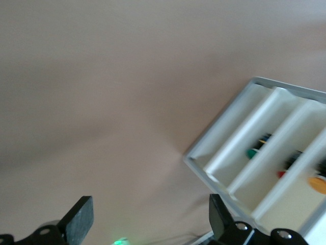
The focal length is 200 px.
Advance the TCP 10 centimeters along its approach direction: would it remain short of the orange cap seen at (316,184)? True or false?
True.

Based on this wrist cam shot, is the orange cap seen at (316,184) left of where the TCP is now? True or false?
False.

